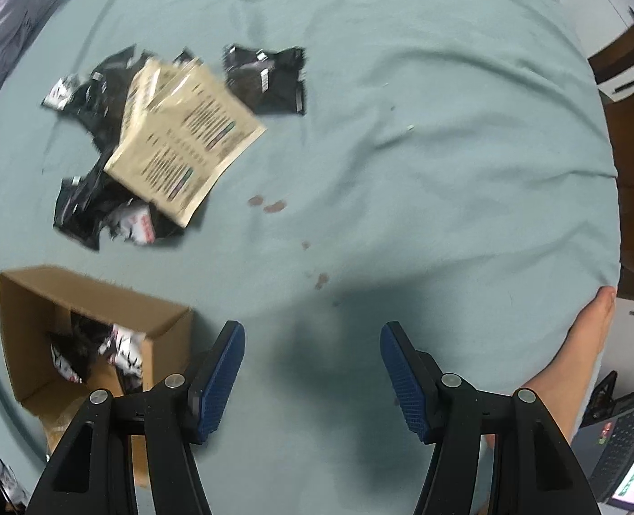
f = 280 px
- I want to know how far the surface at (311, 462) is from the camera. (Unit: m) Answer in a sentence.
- I'd say 0.20 metres.
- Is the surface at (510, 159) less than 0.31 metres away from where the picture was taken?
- Yep
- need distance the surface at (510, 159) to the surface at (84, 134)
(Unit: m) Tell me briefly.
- roughly 0.36 metres
